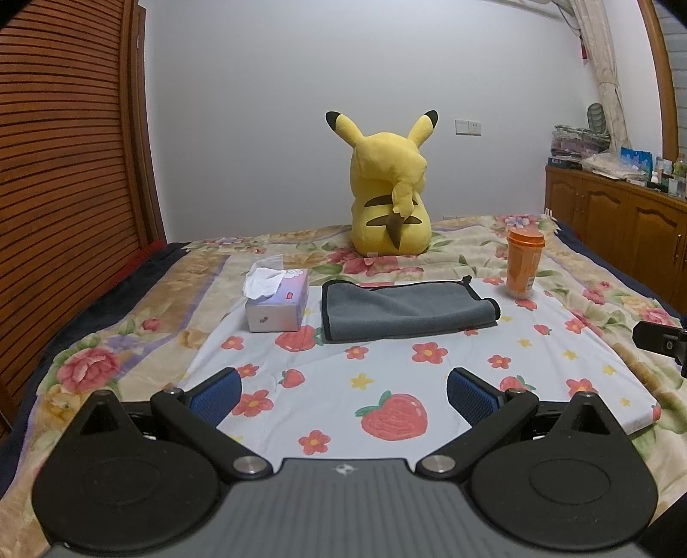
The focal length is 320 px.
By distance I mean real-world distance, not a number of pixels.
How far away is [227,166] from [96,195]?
1.162 meters

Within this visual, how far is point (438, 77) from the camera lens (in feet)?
4.834

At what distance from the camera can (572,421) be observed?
68mm

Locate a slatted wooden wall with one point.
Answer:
(64, 171)

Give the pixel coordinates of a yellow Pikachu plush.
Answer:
[388,201]

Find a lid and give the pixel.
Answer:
(526, 239)

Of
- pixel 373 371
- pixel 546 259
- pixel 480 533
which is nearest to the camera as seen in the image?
pixel 480 533

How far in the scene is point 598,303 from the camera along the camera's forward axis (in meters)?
0.575

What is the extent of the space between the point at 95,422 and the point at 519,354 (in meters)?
0.494

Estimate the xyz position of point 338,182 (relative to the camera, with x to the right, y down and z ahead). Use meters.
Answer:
(-0.050, -0.651, 1.745)

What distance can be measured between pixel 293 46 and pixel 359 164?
1.248 meters

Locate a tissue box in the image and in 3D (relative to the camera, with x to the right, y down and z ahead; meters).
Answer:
(279, 300), at (-0.109, 0.006, 0.513)

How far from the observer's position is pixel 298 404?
1.224ft

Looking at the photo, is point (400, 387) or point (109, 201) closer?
point (400, 387)

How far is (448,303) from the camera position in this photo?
1.854 feet

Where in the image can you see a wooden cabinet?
(622, 223)

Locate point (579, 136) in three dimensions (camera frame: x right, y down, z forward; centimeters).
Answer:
(134.2, -92.4, 130.1)

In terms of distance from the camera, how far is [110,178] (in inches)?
26.39

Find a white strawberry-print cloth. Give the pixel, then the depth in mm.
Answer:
(386, 386), 394 mm

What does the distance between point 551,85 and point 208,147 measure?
2219 mm

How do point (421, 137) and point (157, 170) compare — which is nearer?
point (421, 137)

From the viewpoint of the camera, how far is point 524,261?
546 mm

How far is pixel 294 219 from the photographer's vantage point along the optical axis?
1.830 m
